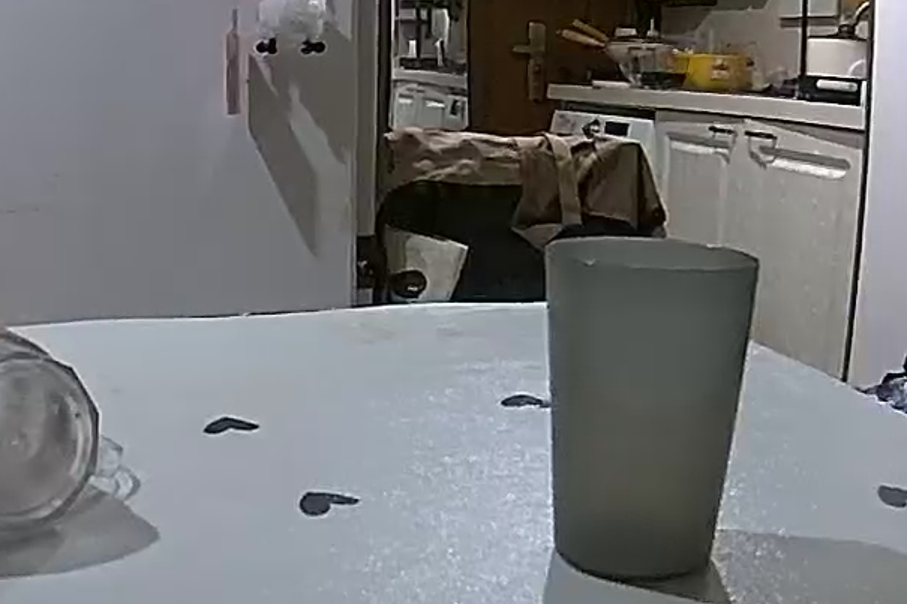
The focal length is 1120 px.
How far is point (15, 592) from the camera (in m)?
0.377
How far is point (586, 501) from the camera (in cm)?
39.8
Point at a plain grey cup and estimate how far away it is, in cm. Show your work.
Pixel: (643, 318)
Edge pixels: (552, 409), (736, 409)
Size in the image = 736 - 552 = 184 px
True size ~ 6.5 cm
Depth = focal length * true size / size in the image = 1120 * 6.5 / 184 = 39.6 cm
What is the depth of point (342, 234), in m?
1.409
